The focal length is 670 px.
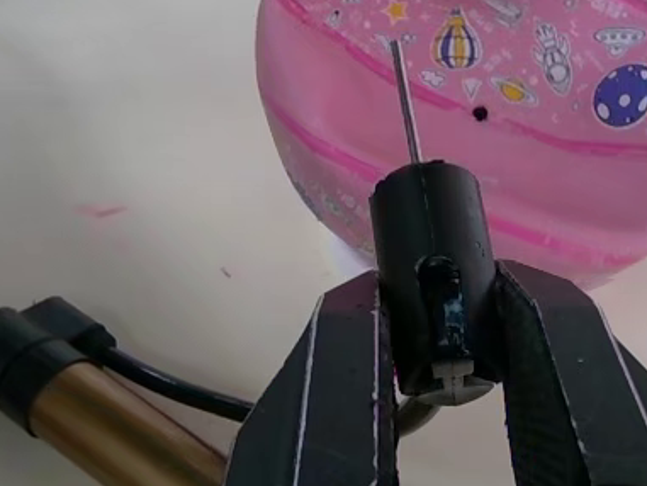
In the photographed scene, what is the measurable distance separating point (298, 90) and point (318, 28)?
0.085 feet

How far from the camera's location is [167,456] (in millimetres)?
201

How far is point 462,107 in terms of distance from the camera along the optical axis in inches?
9.46

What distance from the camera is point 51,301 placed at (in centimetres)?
25.0

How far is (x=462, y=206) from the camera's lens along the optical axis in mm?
98

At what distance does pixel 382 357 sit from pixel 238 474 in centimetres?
2.2

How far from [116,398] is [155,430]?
1.8 centimetres

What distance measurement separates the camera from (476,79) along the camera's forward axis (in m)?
0.240

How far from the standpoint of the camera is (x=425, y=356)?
89mm

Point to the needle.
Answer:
(408, 99)

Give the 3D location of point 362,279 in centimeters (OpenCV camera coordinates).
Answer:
(0.6, 0.6, 10.2)

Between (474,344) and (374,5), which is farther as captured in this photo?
(374,5)

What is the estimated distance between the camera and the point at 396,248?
0.319ft

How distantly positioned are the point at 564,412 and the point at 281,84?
0.196 metres

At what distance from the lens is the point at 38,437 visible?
218 mm

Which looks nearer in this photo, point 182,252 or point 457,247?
point 457,247

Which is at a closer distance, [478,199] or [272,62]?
[478,199]

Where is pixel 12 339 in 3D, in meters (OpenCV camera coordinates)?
(-0.103, 0.032, 0.227)
